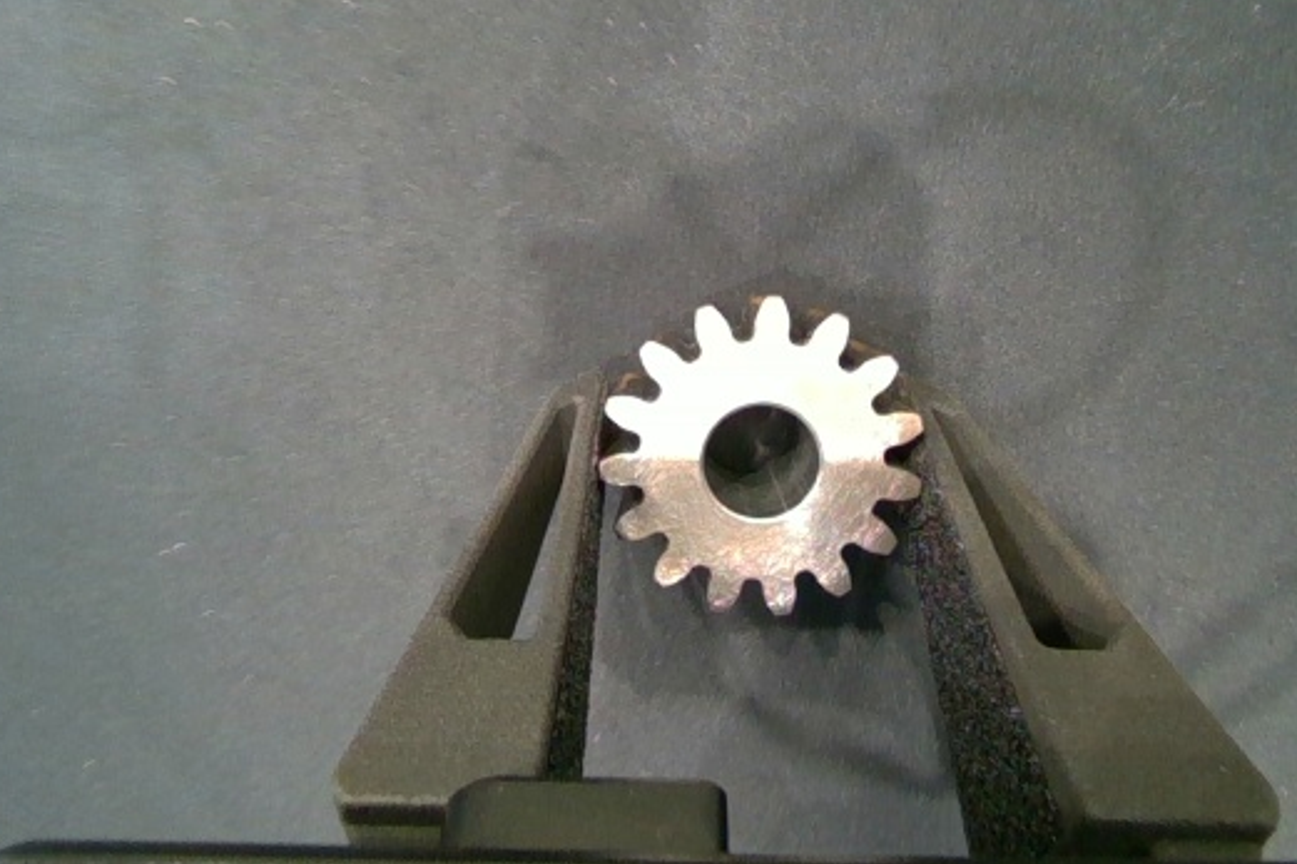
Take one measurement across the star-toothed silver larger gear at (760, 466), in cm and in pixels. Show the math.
True size ~ 3.7 cm
Edges: (752, 579), (774, 296)
Apparent size = sqrt((774 - 752)**2 + (579 - 296)**2) = 284 px
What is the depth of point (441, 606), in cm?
7.9
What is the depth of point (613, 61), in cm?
11.9
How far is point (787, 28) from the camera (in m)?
0.12
